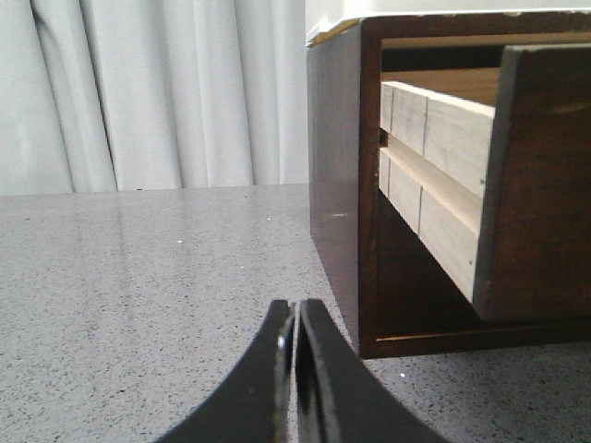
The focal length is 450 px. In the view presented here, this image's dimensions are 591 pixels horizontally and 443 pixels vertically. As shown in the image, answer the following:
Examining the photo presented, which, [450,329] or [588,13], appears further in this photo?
[450,329]

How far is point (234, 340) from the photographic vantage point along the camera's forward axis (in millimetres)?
330

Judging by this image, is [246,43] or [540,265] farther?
[246,43]

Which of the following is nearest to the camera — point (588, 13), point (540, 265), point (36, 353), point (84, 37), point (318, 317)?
point (318, 317)

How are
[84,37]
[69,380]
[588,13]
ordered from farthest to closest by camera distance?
1. [84,37]
2. [69,380]
3. [588,13]

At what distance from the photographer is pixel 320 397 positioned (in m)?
0.073

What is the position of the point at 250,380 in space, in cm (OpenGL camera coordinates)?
(-0.8, -3.0, -7.6)

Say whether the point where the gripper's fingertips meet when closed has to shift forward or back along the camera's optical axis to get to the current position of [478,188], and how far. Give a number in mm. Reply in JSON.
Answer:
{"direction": "forward", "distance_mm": 24}

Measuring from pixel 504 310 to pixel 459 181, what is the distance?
1.72 inches

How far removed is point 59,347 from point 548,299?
321 millimetres

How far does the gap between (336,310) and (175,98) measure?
20.13 inches

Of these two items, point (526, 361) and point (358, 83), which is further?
point (526, 361)

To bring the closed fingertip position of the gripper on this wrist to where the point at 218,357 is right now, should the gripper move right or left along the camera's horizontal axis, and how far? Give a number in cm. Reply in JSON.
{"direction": "left", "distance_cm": 5.2}

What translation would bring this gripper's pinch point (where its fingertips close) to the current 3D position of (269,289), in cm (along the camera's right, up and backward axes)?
(-2.4, -4.4, -28.9)

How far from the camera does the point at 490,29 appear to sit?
0.833 feet

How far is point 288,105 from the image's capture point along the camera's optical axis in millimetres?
746

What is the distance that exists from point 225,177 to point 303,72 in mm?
216

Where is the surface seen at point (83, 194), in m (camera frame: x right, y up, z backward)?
(-0.353, 0.015, -0.761)

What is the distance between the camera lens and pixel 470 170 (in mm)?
146

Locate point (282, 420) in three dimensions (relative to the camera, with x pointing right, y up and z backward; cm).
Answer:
(-0.2, -3.2, -6.8)

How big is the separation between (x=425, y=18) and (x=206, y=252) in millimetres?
334

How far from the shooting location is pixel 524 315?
13.8 cm

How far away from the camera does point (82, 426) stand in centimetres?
25.3

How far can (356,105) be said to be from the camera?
0.856 feet

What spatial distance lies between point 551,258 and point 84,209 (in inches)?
25.97

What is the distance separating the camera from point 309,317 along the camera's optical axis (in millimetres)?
100

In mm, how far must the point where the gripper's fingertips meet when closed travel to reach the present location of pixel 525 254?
70
